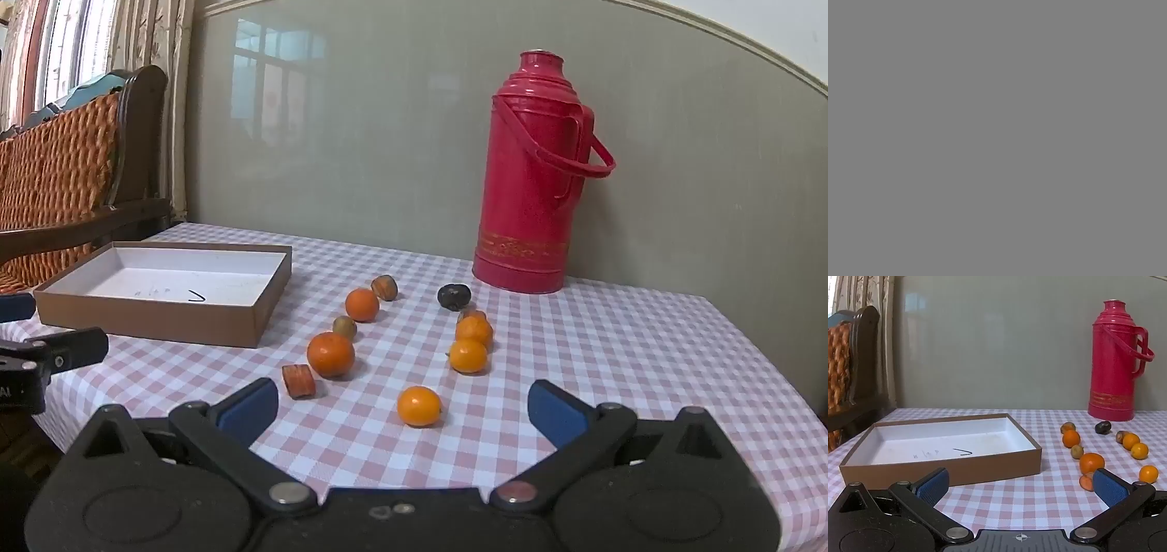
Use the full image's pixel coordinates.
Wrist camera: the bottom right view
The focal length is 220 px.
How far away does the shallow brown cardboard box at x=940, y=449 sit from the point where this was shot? I'd say 17.1 in.
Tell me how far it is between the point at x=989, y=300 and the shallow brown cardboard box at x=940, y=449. Close to 20.6 in.
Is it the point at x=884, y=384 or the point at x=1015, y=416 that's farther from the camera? The point at x=884, y=384 is deeper.
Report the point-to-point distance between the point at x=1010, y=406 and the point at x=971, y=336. They're about 10.9 in apart.
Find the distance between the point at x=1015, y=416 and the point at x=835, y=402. Just about 23.7 in.
